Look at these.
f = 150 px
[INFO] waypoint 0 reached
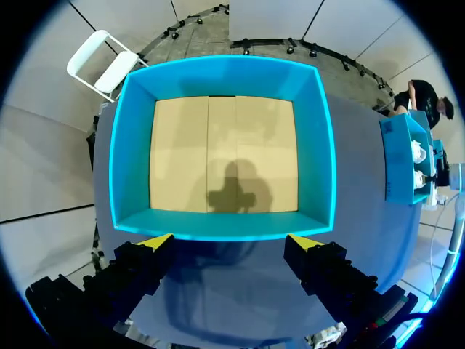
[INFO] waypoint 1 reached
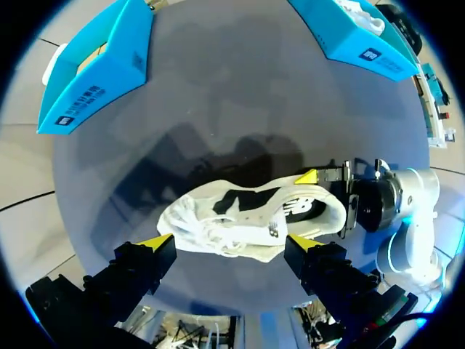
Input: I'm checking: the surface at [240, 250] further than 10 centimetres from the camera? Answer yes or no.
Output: yes
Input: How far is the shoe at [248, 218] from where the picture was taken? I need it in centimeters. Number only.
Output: 17.2
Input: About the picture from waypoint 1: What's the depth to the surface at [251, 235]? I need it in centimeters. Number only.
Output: 17.9
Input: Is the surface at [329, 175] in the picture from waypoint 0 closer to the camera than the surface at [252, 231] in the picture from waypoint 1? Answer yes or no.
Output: no
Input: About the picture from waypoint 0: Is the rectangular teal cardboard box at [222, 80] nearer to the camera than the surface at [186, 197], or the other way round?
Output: rectangular teal cardboard box at [222, 80]
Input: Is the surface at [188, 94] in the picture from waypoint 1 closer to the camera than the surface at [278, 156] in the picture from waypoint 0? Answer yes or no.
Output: yes
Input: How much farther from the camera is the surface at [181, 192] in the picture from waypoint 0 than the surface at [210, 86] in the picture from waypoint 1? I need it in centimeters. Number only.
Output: 9.4
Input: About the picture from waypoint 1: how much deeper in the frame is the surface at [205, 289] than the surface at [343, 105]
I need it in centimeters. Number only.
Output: 7.1
